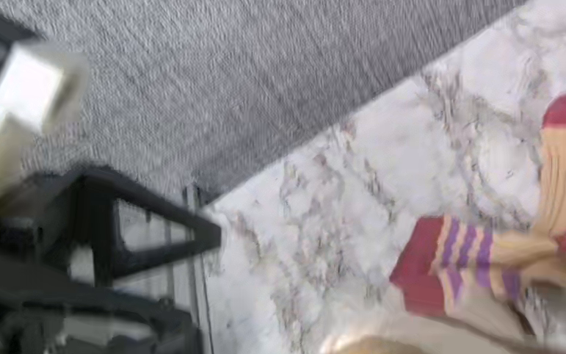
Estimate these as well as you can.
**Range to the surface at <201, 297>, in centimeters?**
~62.0 cm

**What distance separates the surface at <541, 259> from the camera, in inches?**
~14.7 in

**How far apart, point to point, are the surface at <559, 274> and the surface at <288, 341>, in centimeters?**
~27.5 cm

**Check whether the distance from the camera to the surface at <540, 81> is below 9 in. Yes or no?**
no

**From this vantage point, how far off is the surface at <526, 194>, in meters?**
~0.464 m

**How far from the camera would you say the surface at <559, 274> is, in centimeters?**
~36.6 cm

